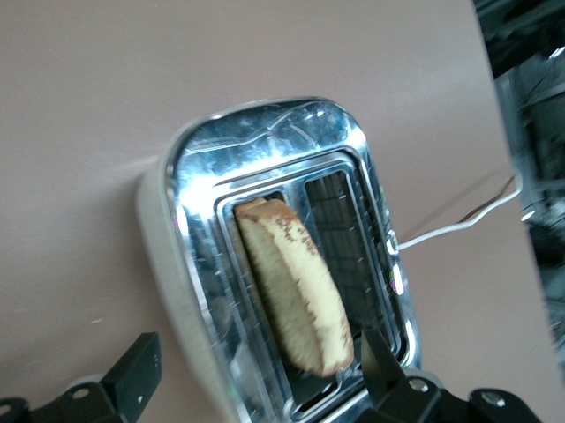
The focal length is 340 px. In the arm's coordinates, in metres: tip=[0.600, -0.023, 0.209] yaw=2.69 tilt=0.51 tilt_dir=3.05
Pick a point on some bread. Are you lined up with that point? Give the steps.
Bread: pixel (295, 287)
Going straight down, the gripper lands at: (235, 320)
Gap right in the image ~ 0.017 m
Gap up in the image ~ 0.023 m
Image right, in the arm's axes = (cos(yaw), sin(yaw)) = (cos(2.69), sin(2.69)) = (-0.900, 0.436)
Image up, in the arm's axes = (-sin(yaw), cos(yaw)) = (-0.436, -0.900)
Move = gap right * image right + gap up * image up = 0.017 * (-0.900, 0.436) + 0.023 * (-0.436, -0.900) = (-0.025, -0.013) m
New position = tip + move = (0.600, -0.023) + (-0.025, -0.013) = (0.575, -0.036) m
Length of the move = sqrt((-0.025)**2 + (-0.013)**2) = 0.028 m
Lined up (within 0.02 m)? 0.028 >= 0.02, so no
